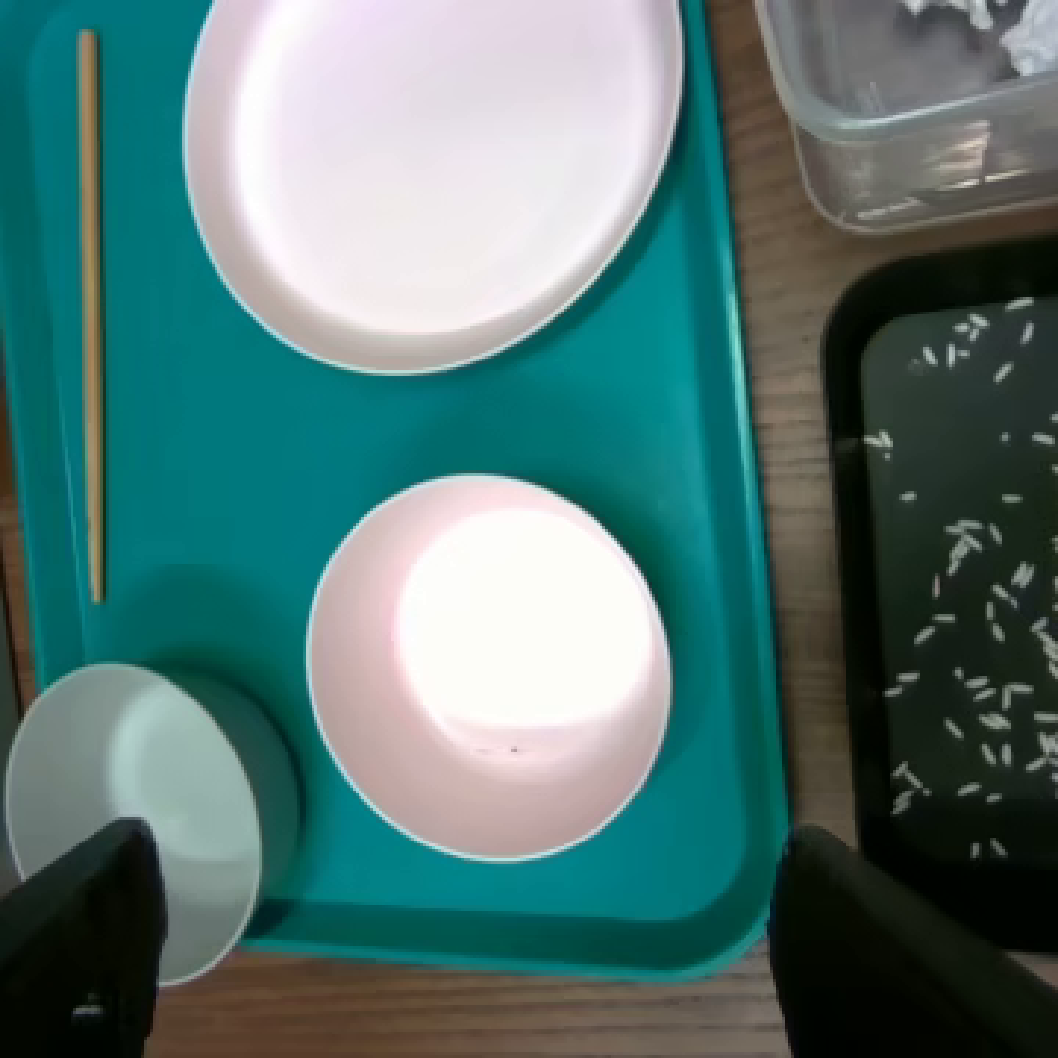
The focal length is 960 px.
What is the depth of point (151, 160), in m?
0.392
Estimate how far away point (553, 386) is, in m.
0.329
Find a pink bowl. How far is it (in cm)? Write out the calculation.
Pixel: (486, 662)
Endpoints: (489, 477), (489, 862)
Apparent size = 862 − 477 = 385 px
Real size ≈ 12.3 cm
Depth = focal length × real size ÷ apparent size = 960 × 12.3 ÷ 385 = 30.7 cm
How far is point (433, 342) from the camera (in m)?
0.338
